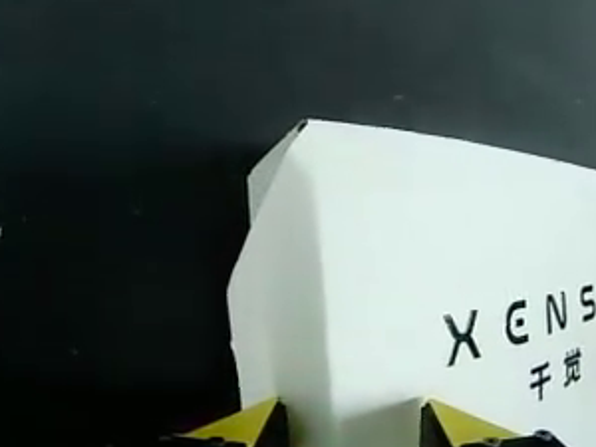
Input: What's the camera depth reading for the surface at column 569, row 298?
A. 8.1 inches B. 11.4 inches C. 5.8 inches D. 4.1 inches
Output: C
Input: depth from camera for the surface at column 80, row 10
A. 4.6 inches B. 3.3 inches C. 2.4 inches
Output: A
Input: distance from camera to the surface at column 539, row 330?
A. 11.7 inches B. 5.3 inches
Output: B
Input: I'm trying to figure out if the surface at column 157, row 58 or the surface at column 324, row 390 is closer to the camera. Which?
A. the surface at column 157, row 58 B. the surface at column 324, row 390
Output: B
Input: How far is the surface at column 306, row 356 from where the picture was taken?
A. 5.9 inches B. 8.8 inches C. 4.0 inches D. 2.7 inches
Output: C
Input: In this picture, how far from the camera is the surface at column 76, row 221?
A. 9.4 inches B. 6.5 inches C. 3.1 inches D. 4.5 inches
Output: D
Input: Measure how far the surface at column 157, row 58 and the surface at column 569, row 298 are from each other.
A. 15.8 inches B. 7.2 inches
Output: B
